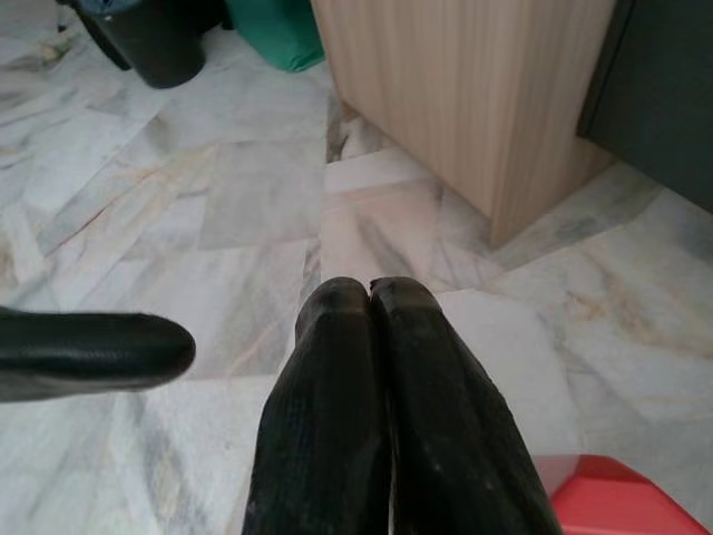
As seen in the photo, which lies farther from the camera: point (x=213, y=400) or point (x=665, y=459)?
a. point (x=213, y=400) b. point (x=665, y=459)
a.
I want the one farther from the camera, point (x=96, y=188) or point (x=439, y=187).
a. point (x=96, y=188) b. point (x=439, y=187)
a.
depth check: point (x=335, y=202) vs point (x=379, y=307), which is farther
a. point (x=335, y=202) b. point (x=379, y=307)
a.
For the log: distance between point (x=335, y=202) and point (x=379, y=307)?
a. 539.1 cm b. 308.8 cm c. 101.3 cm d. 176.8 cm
c.
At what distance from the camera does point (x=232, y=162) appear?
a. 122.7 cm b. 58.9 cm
a.
